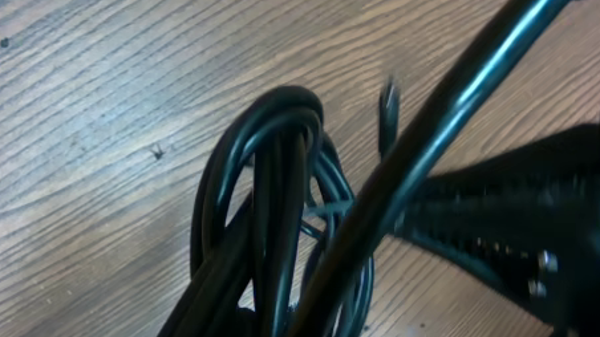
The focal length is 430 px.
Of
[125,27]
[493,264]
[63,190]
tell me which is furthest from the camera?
[125,27]

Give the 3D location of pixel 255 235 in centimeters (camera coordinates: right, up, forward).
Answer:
(-1.0, -1.5, 9.4)

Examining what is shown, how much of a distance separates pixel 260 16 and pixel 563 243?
0.898ft

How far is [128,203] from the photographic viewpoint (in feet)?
0.950

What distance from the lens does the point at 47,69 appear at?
0.276 m

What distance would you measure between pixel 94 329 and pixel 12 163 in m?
0.120

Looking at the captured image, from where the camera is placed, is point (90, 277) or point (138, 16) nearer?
point (90, 277)

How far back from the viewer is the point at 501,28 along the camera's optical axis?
0.231 ft

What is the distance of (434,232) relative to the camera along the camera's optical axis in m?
0.166

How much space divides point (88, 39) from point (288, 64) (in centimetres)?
14.7

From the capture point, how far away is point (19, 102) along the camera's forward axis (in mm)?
268

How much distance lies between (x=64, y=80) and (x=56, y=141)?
41 mm

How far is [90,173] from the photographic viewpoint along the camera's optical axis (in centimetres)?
28.2

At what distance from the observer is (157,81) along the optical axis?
0.304m

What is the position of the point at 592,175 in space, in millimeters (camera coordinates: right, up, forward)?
(91, -2, 137)

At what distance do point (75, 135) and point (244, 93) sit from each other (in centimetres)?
12.3

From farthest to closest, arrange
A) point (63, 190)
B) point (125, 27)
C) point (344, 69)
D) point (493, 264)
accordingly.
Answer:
point (344, 69)
point (125, 27)
point (63, 190)
point (493, 264)

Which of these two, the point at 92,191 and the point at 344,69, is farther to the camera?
the point at 344,69

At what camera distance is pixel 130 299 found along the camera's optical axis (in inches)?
11.24

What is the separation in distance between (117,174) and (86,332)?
106mm

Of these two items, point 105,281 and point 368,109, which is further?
point 368,109

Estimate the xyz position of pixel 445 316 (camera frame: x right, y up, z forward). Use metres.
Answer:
(0.129, -0.132, 0.387)

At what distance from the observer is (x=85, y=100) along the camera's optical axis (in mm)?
284
